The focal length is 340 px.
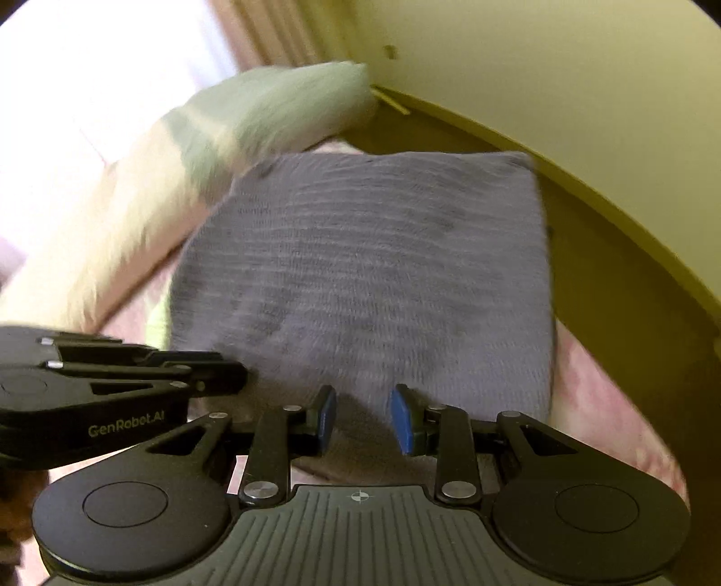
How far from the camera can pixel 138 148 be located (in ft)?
2.420

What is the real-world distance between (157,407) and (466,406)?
0.138 metres

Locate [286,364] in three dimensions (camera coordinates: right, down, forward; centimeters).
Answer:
(-4.3, 3.1, 18.2)

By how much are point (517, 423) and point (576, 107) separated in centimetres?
110.5

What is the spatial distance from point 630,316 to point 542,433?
1.049m

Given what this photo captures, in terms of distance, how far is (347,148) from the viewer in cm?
54.1

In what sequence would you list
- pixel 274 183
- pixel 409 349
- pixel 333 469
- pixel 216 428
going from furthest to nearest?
pixel 274 183, pixel 409 349, pixel 333 469, pixel 216 428

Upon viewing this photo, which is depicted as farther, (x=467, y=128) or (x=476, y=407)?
(x=467, y=128)

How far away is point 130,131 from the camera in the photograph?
3.214 ft

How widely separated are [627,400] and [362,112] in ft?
2.021

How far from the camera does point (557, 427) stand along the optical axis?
243 millimetres

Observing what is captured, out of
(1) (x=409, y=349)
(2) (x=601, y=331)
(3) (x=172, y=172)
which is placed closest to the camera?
(1) (x=409, y=349)

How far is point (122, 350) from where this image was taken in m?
0.145

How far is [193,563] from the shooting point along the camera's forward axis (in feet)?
0.108

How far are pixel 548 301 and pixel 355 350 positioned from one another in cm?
11.2

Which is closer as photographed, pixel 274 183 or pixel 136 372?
pixel 136 372

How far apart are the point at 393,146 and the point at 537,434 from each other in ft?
4.658

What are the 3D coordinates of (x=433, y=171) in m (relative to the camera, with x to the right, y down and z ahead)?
(0.051, -0.098, 0.218)

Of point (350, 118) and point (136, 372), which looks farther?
point (350, 118)

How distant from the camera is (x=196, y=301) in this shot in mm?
227

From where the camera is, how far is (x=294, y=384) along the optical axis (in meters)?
0.175

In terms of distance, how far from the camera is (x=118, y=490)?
42 mm

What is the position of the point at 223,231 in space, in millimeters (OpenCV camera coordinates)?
(-110, -62, 242)
